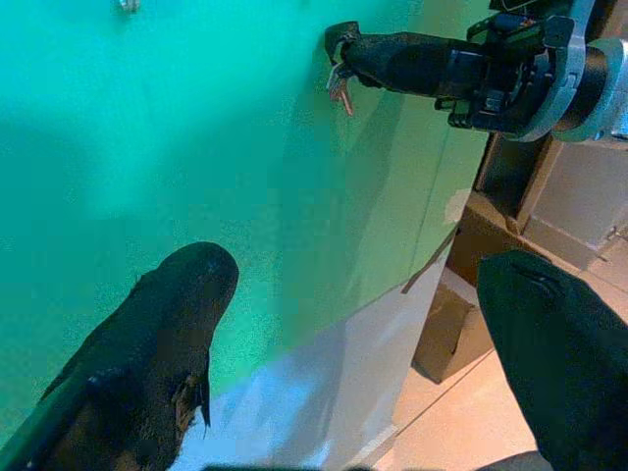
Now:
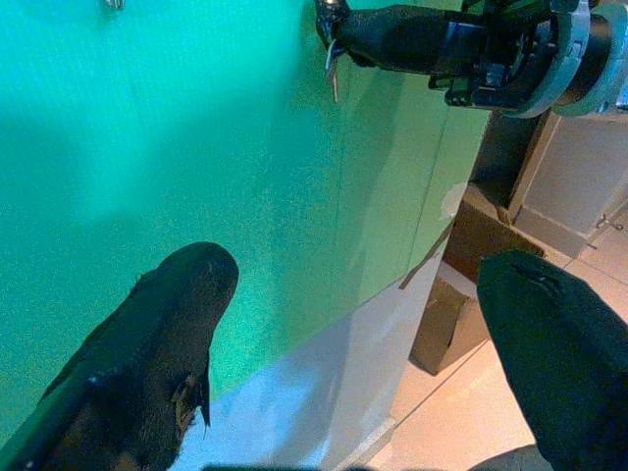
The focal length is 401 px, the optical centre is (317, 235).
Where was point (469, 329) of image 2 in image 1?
[474, 337]
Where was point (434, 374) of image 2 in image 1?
[437, 382]
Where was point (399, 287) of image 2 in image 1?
[402, 291]
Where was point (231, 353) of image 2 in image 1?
[232, 351]
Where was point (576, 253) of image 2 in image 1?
[585, 265]
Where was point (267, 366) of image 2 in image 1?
[268, 365]
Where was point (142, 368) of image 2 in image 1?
on the gripper
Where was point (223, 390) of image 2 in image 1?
[224, 386]
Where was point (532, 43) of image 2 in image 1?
moved
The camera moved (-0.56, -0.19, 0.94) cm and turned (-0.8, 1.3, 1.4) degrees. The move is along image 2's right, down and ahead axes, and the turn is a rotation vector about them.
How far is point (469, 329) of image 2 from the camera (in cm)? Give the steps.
Match in image 1: (474, 337)
Lens distortion: small
With the camera's turn undone = (474, 337) rotated by (0.8, -1.3, -1.4) degrees = (465, 327)
Disparity in x = 465 - 469 = -4 px, too small to triangulate
Depth by eye ≈ 89.0 cm
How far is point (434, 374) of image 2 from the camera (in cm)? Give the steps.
Match in image 1: (437, 382)
Lens distortion: small
With the camera's turn undone = (437, 382) rotated by (0.8, -1.3, -1.4) degrees = (430, 372)
Disparity in x = 430 - 434 = -4 px, too small to triangulate
Depth by eye ≈ 92.9 cm
